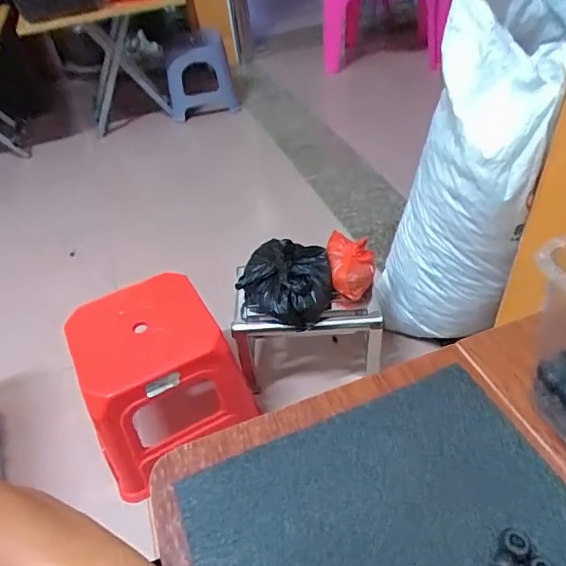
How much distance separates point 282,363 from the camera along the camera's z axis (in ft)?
3.790

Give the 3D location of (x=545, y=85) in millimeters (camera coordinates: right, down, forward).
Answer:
(331, -249, 592)

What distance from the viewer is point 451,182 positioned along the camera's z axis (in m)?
0.737

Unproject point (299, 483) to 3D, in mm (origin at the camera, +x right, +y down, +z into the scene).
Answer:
(12, 145, 340)

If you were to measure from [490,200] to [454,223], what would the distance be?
0.090 metres

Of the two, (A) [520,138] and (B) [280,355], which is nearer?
(A) [520,138]

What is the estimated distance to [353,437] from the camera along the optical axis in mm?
359

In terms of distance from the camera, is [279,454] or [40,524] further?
[279,454]

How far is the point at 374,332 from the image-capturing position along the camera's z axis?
906 mm

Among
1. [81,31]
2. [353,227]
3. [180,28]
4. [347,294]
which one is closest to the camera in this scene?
[347,294]

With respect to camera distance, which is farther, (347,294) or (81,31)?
(81,31)

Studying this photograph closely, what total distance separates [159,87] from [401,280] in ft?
6.237

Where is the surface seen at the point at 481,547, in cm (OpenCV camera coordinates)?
(12.6, 16.8, 29.9)

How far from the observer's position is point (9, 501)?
30.1 centimetres

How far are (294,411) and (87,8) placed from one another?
220.7cm

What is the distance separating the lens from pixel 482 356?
454mm

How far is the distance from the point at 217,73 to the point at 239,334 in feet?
5.336

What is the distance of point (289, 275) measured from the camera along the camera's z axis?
2.992 feet

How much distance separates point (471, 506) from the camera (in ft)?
1.053

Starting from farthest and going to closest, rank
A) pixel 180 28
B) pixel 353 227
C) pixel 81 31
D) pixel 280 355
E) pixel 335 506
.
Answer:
pixel 180 28, pixel 81 31, pixel 353 227, pixel 280 355, pixel 335 506

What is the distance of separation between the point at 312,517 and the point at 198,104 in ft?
7.712

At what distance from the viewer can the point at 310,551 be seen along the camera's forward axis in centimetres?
30.4

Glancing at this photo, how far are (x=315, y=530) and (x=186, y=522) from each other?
90 mm
